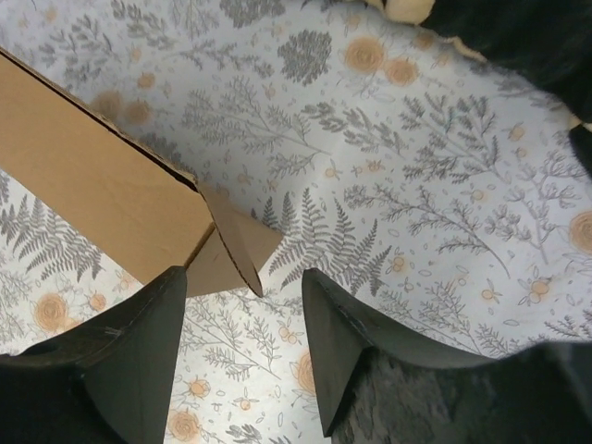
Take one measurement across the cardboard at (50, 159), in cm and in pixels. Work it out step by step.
Actual span ≈ 6.4 cm
Edges: (29, 190), (86, 106)
Apparent span = √((86 − 29)² + (190 − 106)²) = 102 px
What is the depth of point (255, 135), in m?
0.416
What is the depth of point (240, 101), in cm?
42.6
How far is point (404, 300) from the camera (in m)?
0.362
